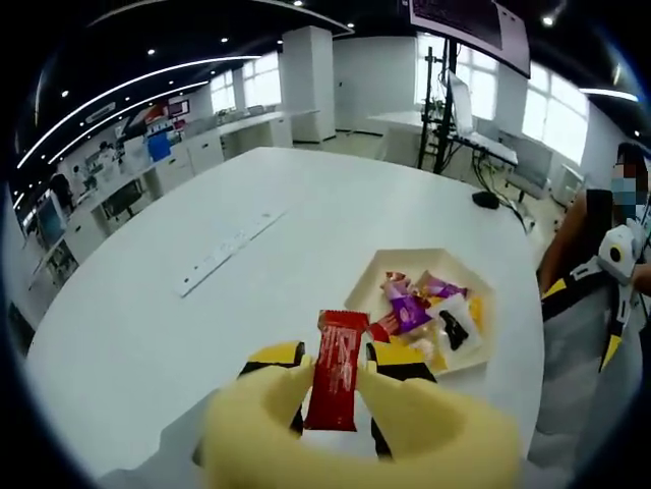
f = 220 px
range to the long white ruler at pixel (232, 250):
38 centimeters
measured distance the red snack packet at pixel (337, 382) to the surface at (290, 285):
22 centimeters
estimated depth of the beige hexagonal tray at pixel (407, 263):
32 centimeters
